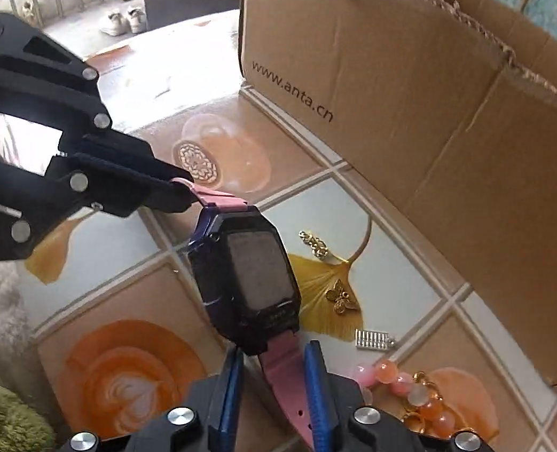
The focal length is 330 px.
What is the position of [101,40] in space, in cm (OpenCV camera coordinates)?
(-83.0, -92.8, 123.3)

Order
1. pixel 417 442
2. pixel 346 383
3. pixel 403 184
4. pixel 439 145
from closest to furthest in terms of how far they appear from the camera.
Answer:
pixel 417 442, pixel 346 383, pixel 439 145, pixel 403 184

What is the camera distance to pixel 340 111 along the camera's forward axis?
17.8 cm

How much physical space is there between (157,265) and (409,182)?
0.13 meters

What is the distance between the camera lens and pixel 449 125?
127mm

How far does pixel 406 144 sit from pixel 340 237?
5.9 centimetres

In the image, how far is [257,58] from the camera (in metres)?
0.21

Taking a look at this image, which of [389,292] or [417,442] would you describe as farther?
[389,292]

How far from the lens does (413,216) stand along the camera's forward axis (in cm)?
17.1

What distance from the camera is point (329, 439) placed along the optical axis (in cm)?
6.6

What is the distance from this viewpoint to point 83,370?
0.12 m

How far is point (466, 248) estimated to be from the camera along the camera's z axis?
14.9cm

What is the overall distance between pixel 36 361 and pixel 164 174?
0.354ft

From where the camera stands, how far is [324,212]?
0.560 feet

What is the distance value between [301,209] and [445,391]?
0.12 m

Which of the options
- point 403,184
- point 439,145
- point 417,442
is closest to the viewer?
point 417,442

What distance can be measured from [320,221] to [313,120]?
0.07 metres

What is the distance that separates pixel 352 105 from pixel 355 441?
158 mm

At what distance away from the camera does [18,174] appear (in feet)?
0.31

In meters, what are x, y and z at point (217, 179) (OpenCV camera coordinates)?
(-0.033, -0.026, 0.178)

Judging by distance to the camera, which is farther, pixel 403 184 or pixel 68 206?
pixel 403 184

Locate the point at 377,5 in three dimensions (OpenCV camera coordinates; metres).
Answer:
(0.043, -0.102, 0.119)

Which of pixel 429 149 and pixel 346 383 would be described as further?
pixel 429 149
